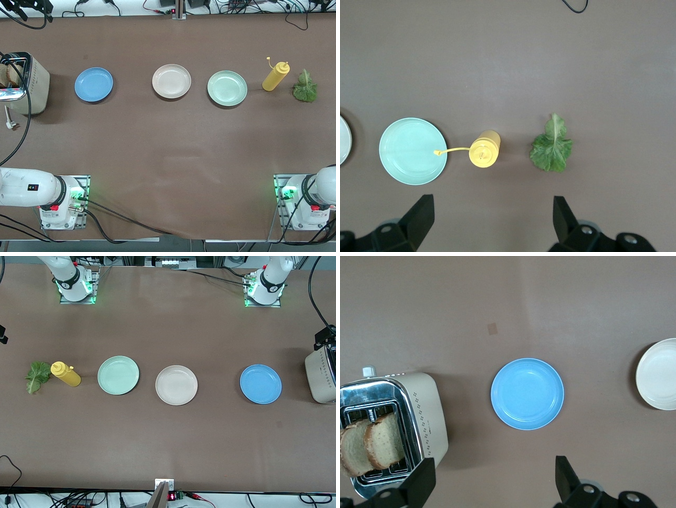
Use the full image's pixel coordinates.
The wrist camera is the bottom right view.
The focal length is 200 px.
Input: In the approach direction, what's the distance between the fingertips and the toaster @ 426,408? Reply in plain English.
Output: The gripper's remaining advance to be level with the toaster @ 426,408 is 11.6 inches.
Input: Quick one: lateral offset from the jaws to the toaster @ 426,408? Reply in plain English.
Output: Lining my fingers up with the toaster @ 426,408 takes a sideways move of 7.0 inches left.
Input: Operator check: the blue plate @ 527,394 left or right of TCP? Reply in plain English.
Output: The blue plate @ 527,394 lies to the gripper's right.
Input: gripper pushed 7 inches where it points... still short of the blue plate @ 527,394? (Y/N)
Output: Y
